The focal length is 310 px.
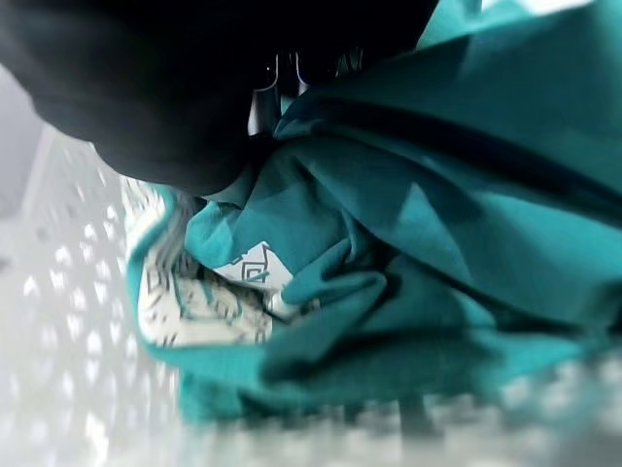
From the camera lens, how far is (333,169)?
3.67 inches

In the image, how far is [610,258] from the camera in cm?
8.6

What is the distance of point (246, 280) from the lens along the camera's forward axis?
0.11m

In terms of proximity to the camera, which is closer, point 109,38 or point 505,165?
point 109,38

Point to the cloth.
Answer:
(408, 253)

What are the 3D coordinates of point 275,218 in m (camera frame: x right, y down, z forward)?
(-0.007, -0.010, 0.100)

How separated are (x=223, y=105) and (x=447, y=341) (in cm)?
10.2

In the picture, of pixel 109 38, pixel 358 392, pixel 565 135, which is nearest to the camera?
pixel 109 38

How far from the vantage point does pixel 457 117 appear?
0.09 meters

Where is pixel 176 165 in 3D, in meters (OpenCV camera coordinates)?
(-0.030, -0.021, 0.076)

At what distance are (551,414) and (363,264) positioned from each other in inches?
2.98

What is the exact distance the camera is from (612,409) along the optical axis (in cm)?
9.7

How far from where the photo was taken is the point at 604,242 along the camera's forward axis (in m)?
0.09

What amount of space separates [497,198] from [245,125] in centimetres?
7.6

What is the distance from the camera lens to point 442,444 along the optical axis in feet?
0.34

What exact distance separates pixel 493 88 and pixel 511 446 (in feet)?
0.36

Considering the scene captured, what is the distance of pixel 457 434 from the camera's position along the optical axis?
10.4 cm

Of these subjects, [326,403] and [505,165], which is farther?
[326,403]
